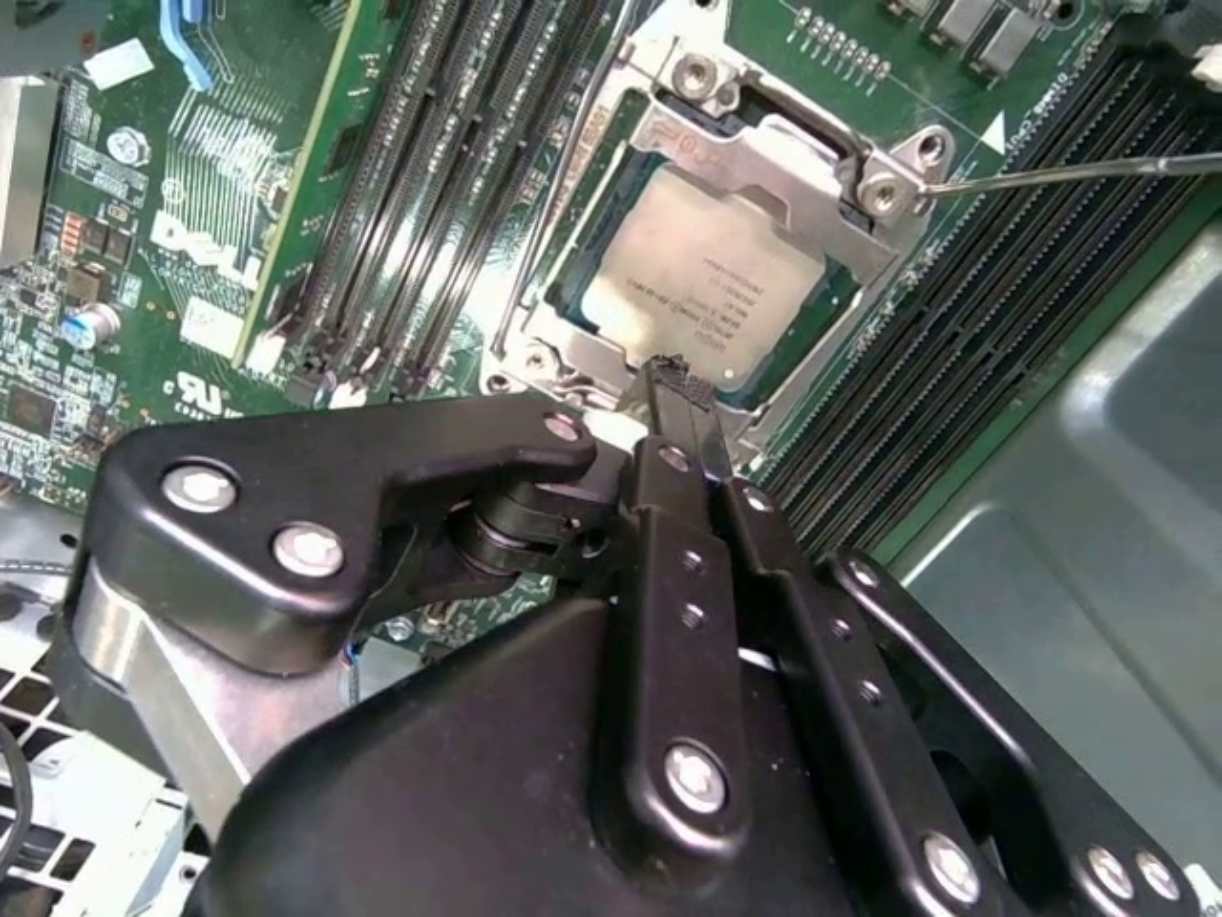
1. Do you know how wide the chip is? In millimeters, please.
43
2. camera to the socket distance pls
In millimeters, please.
147
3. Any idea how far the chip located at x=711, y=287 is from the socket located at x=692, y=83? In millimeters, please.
41
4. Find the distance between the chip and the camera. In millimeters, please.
164
